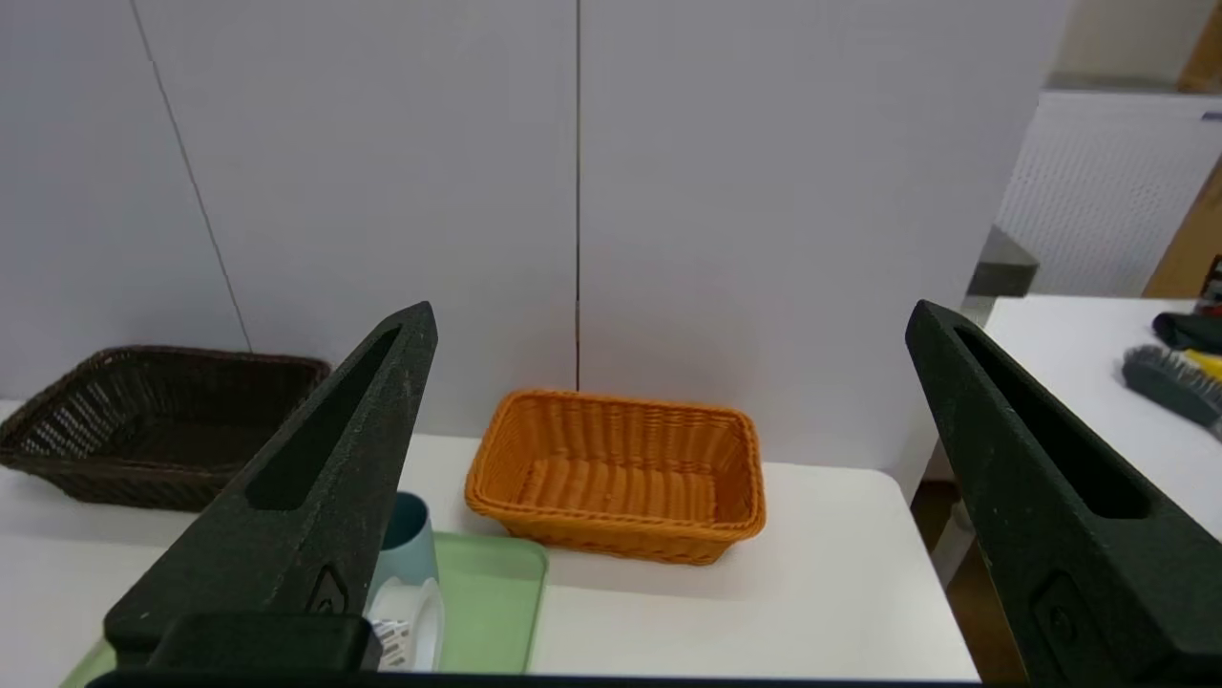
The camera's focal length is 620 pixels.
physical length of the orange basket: 296 millimeters
